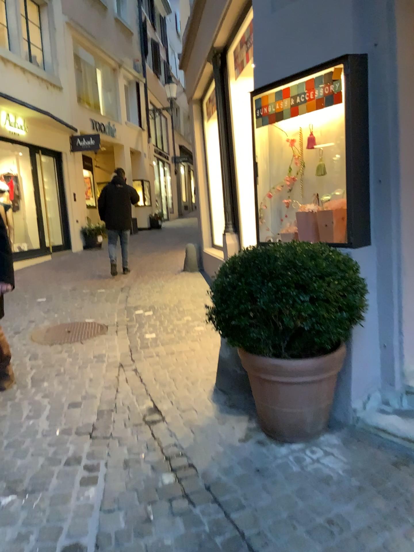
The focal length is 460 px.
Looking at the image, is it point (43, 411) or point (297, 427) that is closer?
point (297, 427)

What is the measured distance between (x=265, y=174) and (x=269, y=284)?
1.22 metres

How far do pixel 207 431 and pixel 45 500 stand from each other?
875 mm

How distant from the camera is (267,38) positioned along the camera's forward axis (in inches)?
108

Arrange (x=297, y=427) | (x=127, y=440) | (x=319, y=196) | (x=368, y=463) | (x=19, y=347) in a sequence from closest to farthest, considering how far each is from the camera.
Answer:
(x=368, y=463)
(x=297, y=427)
(x=127, y=440)
(x=319, y=196)
(x=19, y=347)

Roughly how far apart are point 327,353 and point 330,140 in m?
1.19

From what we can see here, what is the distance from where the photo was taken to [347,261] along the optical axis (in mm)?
2270

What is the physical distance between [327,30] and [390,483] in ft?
7.31

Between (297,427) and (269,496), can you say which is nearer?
(269,496)

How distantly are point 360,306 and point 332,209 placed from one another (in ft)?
1.94

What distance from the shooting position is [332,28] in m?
2.39

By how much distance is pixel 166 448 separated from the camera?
2340 millimetres

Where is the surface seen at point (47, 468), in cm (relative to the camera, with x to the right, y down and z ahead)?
(-77, 96, 221)

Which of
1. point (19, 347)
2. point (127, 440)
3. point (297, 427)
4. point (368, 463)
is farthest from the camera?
point (19, 347)

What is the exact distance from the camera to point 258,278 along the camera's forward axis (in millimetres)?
2074

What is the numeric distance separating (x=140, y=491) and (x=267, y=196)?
6.35ft

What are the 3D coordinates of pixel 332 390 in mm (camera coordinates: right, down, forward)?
(648, 619, 2355)

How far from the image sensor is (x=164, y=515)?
185 cm

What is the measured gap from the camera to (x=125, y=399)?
2953mm

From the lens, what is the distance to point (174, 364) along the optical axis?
3.49 meters

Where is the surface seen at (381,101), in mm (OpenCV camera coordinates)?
(891, -856, 2324)

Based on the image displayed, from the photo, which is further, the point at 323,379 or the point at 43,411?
the point at 43,411

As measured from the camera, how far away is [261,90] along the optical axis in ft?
9.21
